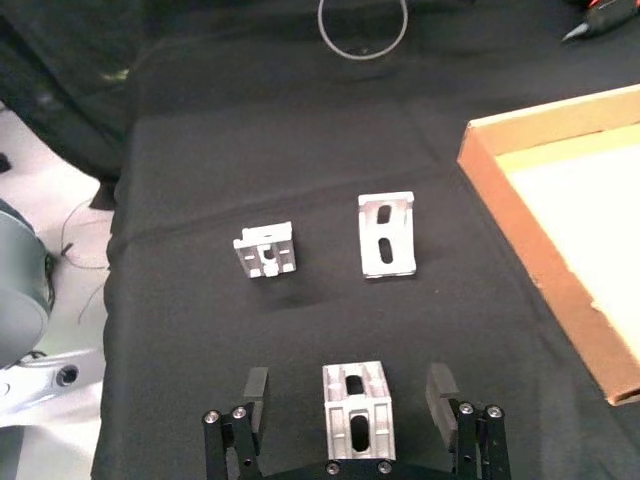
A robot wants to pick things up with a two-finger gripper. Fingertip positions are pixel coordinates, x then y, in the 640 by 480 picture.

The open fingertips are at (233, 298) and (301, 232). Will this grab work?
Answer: Yes

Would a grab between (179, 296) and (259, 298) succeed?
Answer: No

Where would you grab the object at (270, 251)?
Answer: [[231, 261], [308, 267]]

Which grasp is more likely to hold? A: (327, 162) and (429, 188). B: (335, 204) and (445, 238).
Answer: B

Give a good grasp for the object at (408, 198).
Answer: [[332, 223], [438, 250]]

